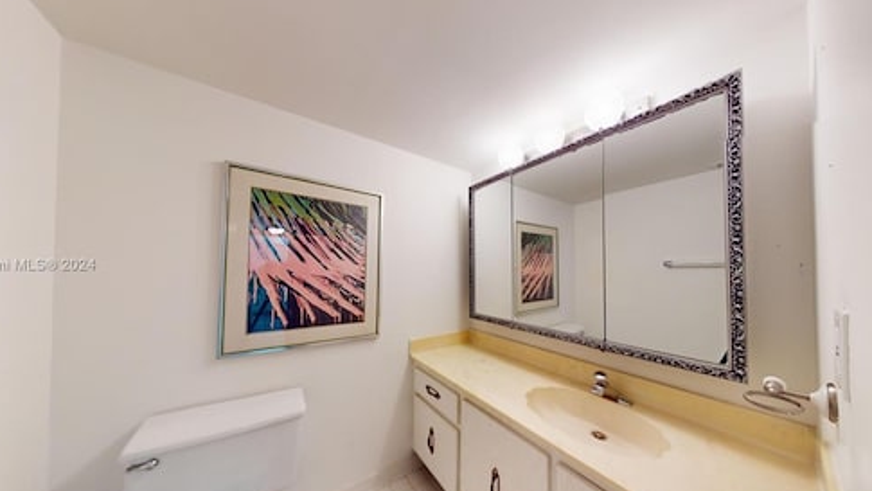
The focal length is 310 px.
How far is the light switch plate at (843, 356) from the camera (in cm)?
51.0
